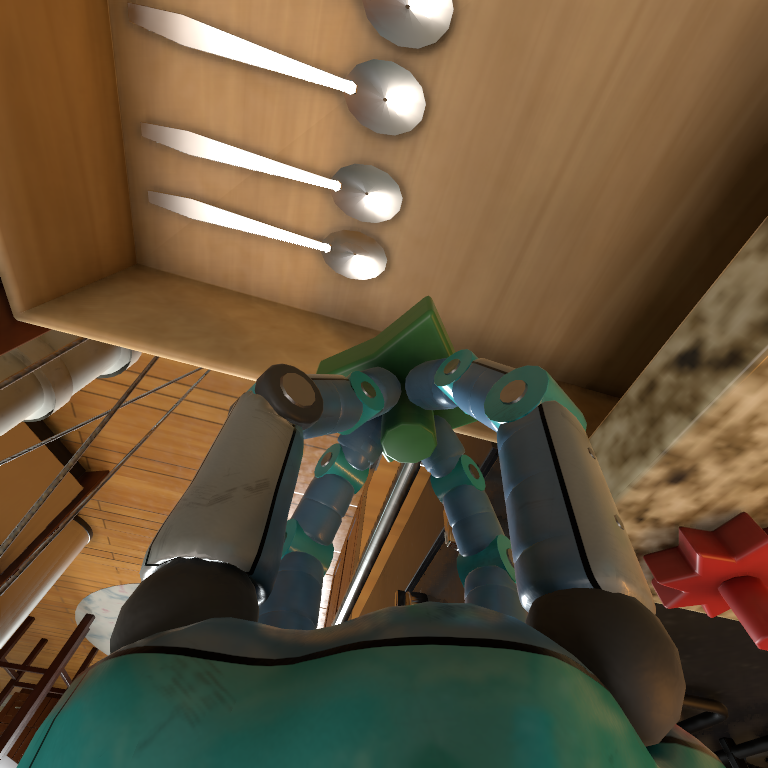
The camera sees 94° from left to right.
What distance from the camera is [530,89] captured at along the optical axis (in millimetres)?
233

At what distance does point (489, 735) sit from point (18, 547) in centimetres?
182.3

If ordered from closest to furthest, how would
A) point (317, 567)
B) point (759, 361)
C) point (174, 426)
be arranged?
point (317, 567) < point (759, 361) < point (174, 426)

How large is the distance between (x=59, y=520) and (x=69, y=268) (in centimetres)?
161.0

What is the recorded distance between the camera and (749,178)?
0.828 feet

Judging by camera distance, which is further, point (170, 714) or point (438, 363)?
point (438, 363)

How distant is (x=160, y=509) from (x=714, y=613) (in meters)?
2.003

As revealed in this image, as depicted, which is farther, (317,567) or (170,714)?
(317,567)

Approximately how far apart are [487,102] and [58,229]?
291mm

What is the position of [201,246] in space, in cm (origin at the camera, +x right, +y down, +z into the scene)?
(-15.3, -11.6, 30.1)

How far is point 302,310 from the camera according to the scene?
1.070 ft

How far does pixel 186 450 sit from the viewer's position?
4.813 feet

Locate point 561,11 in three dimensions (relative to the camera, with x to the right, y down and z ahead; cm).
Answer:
(10.5, -22.1, 21.3)

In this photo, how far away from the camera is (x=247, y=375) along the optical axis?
0.774 feet

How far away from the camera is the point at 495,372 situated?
83 millimetres

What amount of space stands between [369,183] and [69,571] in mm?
2838

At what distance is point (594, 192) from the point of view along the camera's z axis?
0.862ft

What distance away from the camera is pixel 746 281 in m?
0.134

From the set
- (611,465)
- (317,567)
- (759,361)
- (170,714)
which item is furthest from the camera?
(611,465)

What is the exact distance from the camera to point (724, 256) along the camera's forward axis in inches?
11.06

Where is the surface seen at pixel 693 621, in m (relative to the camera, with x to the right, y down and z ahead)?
(0.227, 0.175, 0.264)

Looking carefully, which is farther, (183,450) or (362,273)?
(183,450)

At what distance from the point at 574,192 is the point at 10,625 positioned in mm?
2321
